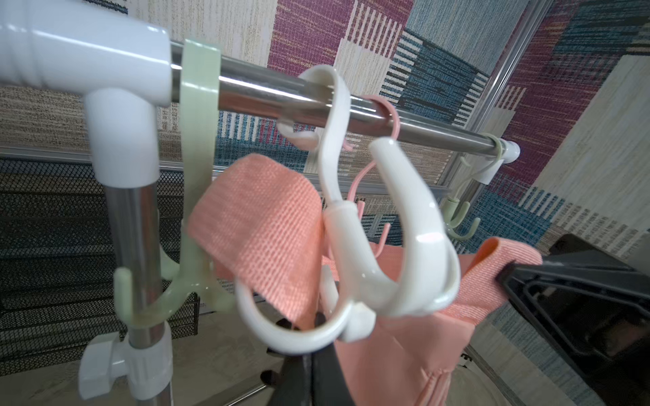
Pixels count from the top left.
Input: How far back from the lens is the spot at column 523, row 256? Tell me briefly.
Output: The estimated depth of the spot at column 523, row 256 from the camera is 14 centimetres.
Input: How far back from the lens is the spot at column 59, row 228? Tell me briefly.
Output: The estimated depth of the spot at column 59, row 228 from the camera is 36 centimetres.
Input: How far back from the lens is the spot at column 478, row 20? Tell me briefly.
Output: The estimated depth of the spot at column 478, row 20 from the camera is 56 centimetres.
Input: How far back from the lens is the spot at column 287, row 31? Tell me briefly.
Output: The estimated depth of the spot at column 287, row 31 from the camera is 38 centimetres.
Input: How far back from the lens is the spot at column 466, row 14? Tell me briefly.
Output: The estimated depth of the spot at column 466, row 14 from the camera is 53 centimetres.
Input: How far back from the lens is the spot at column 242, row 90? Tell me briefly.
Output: The estimated depth of the spot at column 242, row 90 from the camera is 10 centimetres.
